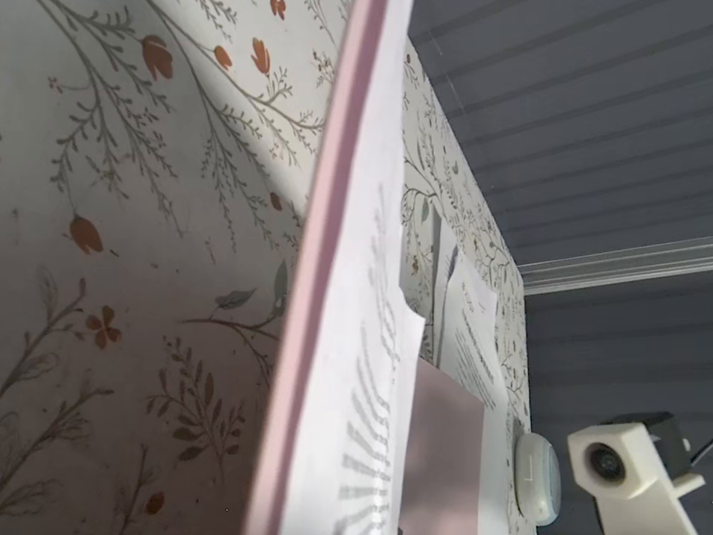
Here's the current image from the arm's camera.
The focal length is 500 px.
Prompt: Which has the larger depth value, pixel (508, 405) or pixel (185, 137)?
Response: Pixel (508, 405).

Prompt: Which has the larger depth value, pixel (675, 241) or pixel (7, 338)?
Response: Pixel (675, 241).

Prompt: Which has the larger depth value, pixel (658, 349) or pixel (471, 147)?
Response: Pixel (658, 349).

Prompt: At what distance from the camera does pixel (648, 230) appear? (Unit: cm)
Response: Around 85.5 cm.

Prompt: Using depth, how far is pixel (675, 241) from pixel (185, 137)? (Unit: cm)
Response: Around 87.0 cm.

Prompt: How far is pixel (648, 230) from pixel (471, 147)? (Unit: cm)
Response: Around 34.1 cm.

